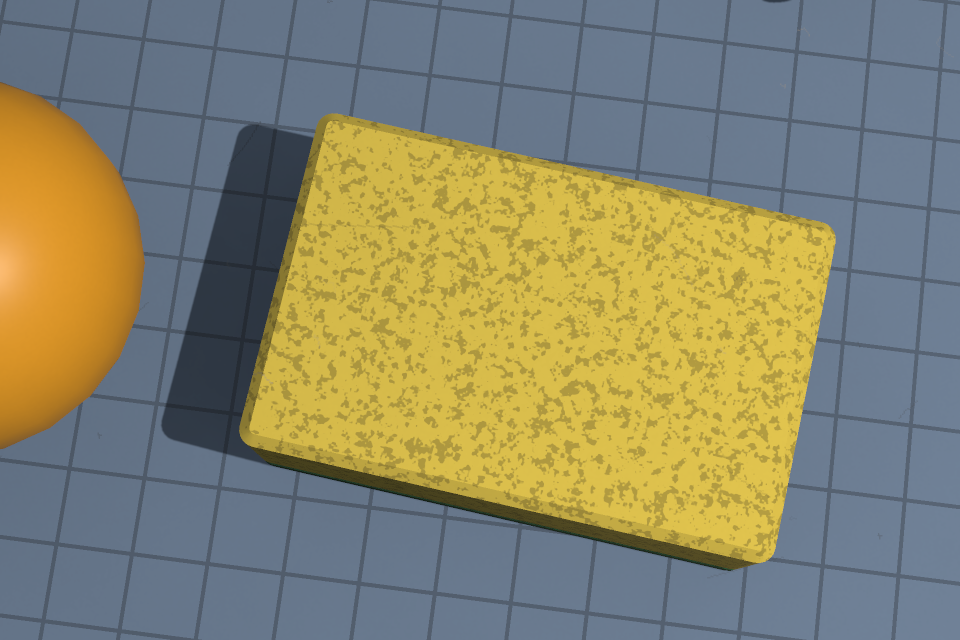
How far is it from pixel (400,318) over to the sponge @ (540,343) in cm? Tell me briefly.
They're about 2.5 cm apart.
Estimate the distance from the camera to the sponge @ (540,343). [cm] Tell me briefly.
Its depth is about 30.1 cm.
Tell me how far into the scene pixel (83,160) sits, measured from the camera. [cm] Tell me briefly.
Roughly 29.7 cm.
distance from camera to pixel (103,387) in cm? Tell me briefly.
33.6 cm.
